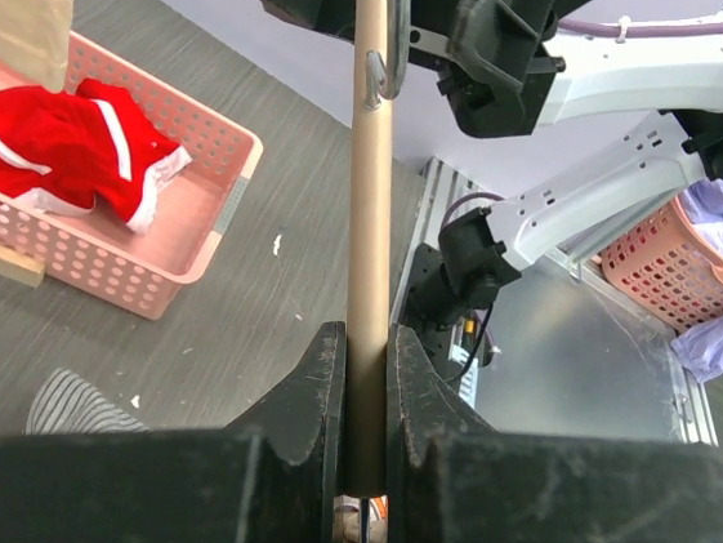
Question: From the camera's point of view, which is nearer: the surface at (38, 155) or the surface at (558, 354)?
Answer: The surface at (38, 155)

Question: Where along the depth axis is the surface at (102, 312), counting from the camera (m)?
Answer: Around 0.477 m

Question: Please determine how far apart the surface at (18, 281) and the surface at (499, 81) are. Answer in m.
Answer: Around 0.415 m

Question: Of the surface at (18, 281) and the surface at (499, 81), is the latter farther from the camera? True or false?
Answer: False

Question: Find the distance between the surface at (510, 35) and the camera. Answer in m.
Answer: Around 0.231 m

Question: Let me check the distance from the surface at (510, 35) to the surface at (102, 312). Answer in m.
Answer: Around 0.399 m

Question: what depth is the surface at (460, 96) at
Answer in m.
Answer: Around 0.366 m

